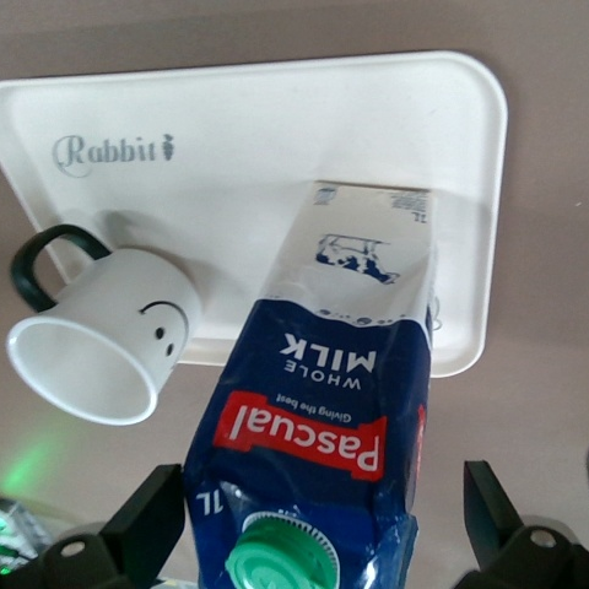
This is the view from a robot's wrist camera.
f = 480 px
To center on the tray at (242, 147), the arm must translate left.
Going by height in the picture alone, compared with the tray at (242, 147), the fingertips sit lower.
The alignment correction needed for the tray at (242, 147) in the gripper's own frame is 5.4 centimetres to the left and 13.2 centimetres up.
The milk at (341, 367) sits 3.6 centimetres from the gripper's fingertips.
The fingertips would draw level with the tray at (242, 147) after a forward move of 12.9 centimetres.
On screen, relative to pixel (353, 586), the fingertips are higher.
